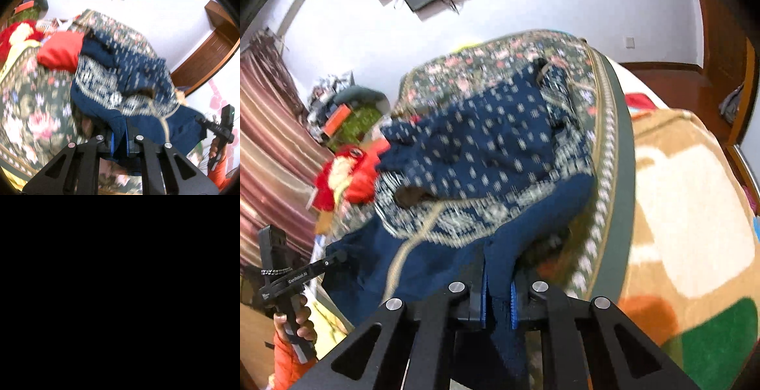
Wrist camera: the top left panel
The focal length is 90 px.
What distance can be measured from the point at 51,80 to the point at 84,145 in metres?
0.20

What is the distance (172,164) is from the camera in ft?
0.14

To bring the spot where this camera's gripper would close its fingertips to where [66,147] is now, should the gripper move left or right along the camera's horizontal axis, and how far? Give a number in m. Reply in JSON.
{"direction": "left", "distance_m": 0.045}

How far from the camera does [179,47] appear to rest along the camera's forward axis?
59.61 inches

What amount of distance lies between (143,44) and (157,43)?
1.23 metres

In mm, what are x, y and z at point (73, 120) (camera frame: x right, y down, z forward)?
(-100, 52, 173)

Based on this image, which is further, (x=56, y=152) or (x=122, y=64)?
(x=122, y=64)

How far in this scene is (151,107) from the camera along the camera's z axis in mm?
254

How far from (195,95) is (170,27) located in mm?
1261

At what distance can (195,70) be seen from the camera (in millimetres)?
1487

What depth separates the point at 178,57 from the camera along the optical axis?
1.77 meters

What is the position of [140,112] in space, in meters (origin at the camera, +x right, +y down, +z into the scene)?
(0.050, 0.038, 0.225)

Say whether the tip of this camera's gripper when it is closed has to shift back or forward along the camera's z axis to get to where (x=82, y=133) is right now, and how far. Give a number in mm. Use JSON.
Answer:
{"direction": "forward", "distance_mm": 40}

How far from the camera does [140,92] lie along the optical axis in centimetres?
26.4

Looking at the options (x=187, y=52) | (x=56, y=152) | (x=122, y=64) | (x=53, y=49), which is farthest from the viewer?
(x=187, y=52)

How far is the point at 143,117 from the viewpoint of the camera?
0.21 metres

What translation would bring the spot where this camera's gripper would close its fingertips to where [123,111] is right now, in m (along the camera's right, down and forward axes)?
(0.008, 0.002, 0.095)

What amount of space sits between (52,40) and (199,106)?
1.55m

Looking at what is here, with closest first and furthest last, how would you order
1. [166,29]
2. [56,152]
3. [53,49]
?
[56,152], [53,49], [166,29]

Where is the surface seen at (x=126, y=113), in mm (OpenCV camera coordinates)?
(15, 41, 221)

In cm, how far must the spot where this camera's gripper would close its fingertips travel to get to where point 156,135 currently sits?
11.3

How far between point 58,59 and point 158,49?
6.192 ft

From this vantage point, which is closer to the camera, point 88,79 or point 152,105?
point 88,79

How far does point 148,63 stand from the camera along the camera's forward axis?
29.2cm

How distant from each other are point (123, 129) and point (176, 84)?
7.550 feet

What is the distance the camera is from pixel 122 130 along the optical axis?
8.9cm

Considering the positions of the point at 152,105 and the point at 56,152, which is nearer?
the point at 56,152
